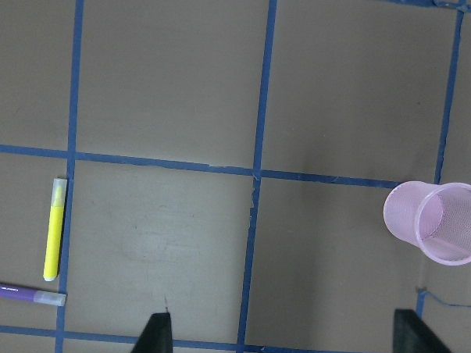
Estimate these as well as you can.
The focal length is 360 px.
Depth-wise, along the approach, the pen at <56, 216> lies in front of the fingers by 30 centimeters.
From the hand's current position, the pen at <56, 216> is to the left.
